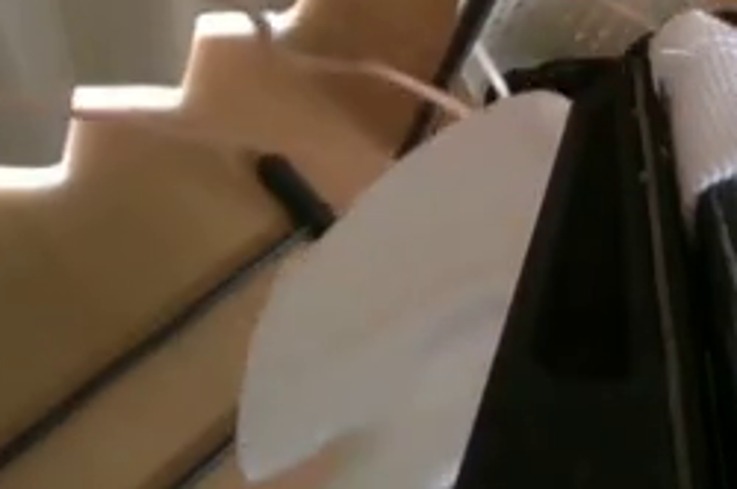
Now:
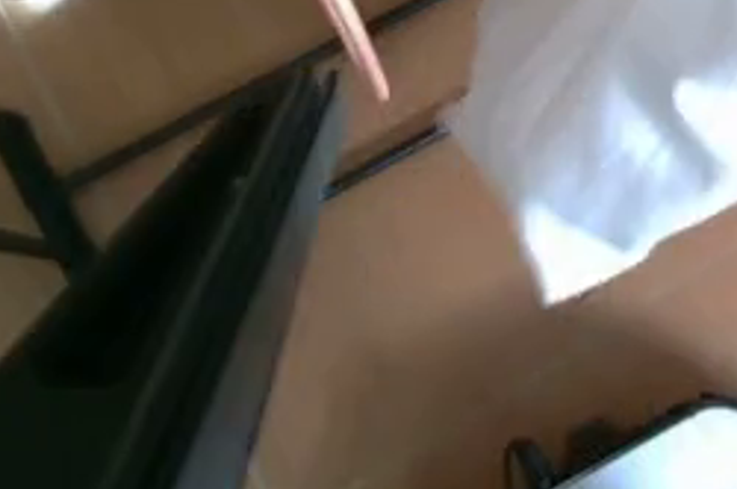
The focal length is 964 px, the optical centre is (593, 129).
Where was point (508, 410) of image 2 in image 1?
out of view
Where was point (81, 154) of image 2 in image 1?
out of view
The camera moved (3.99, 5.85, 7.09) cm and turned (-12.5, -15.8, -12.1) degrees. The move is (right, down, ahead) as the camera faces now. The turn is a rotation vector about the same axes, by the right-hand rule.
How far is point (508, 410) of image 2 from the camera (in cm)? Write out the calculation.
In image 1: out of view, so can't triangulate
Estimated depth ≈ 122.3 cm
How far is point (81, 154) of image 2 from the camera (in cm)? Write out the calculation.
In image 1: out of view, so can't triangulate
Estimated depth ≈ 120.0 cm
